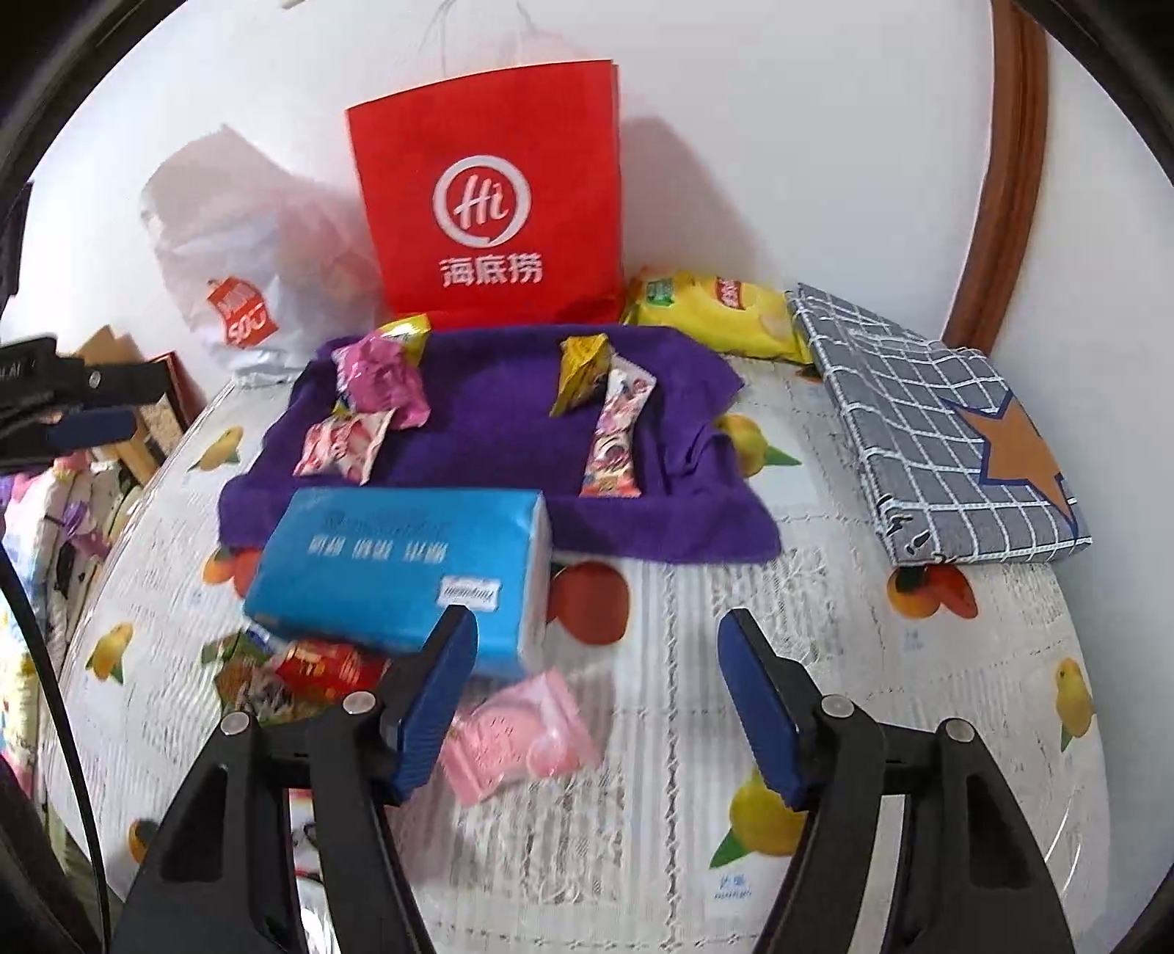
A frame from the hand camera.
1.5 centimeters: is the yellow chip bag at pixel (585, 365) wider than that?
Yep
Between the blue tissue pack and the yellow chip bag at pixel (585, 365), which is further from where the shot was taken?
The yellow chip bag
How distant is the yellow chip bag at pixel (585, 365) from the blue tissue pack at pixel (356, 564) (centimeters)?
~20.5 centimeters
